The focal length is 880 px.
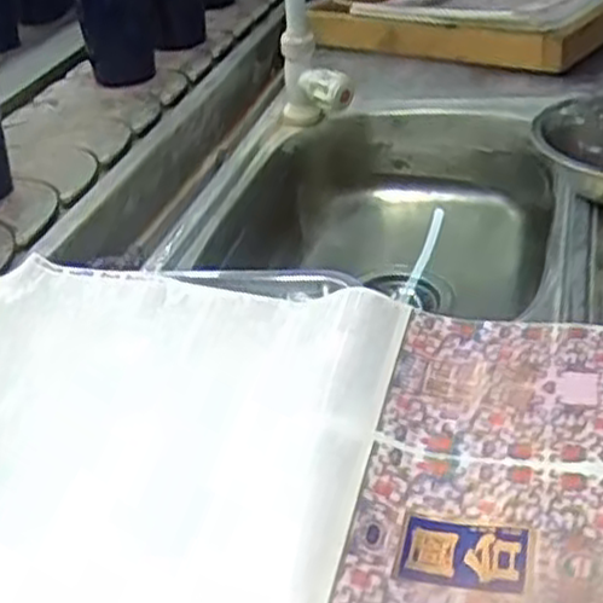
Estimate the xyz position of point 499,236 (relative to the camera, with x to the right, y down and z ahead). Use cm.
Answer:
(19.5, -6.4, 87.4)

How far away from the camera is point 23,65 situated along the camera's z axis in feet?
3.923

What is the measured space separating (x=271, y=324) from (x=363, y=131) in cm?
44.3

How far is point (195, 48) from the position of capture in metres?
1.180

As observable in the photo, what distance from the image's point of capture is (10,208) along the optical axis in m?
0.815

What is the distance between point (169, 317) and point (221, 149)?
1.300ft

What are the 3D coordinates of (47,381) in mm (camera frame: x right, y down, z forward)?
(-173, 54, 603)

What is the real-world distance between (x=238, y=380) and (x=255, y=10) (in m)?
0.899

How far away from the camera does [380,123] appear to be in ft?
3.278

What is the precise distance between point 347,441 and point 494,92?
0.622m

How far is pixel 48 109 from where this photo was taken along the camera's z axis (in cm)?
104.0

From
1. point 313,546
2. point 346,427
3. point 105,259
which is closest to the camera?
point 313,546

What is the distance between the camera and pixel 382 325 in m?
0.588

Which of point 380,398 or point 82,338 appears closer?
point 380,398

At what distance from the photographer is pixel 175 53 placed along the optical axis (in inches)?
45.56

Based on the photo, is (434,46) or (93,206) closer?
(93,206)

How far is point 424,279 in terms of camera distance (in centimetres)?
83.2

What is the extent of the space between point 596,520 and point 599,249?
0.954 ft

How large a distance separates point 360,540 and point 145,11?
32.94 inches

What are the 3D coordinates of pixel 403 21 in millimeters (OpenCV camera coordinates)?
(131, -361, 1139)

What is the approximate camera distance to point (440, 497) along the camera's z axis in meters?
0.484

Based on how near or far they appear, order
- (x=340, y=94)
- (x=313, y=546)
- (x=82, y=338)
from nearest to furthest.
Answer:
1. (x=313, y=546)
2. (x=82, y=338)
3. (x=340, y=94)

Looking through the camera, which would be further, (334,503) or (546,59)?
(546,59)
